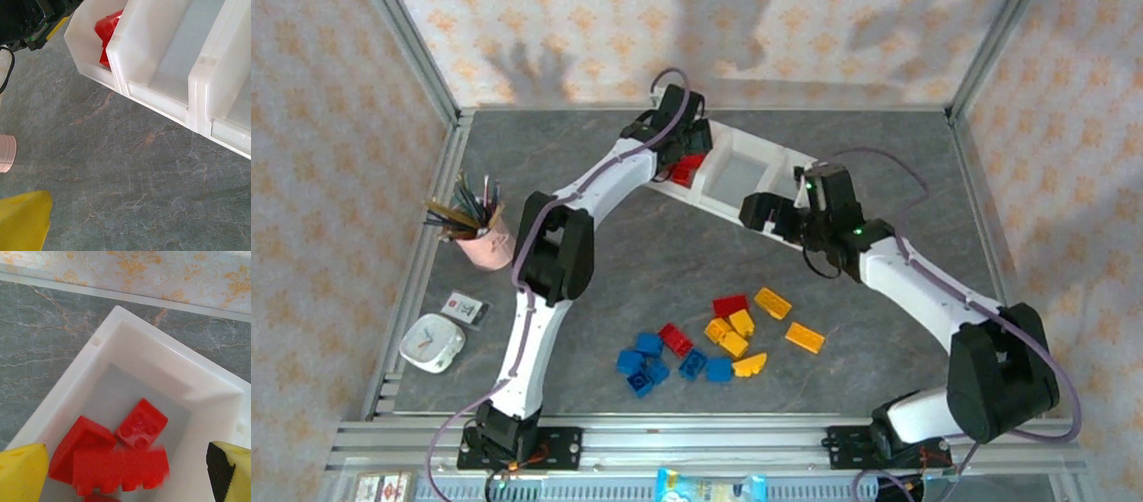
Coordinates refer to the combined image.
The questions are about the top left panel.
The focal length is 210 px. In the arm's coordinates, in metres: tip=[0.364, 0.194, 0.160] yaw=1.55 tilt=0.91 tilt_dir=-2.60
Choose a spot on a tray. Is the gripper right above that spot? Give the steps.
Tray: pixel (194, 94)
Spot straight below the gripper: (234, 190)
Error right in the picture ≈ -0.009 m
Error up in the picture ≈ 0.081 m
Picture right, in the arm's axes = (cos(yaw), sin(yaw)) = (cos(1.55), sin(1.55)) = (0.021, 1.000)
Picture up, in the arm's axes = (-sin(yaw), cos(yaw)) = (-1.000, 0.021)
Move = error right × picture right + error up × picture up = -0.009 × (0.021, 1.000) + 0.081 × (-1.000, 0.021) = (-0.081, -0.007) m
Target = tip + move = (0.364, 0.194) + (-0.081, -0.007) = (0.283, 0.187) m
Length of the move = √((-0.081)² + (-0.007)²) = 0.081 m
Lined up (within 0.02 m)? 0.081 ≥ 0.02, so no
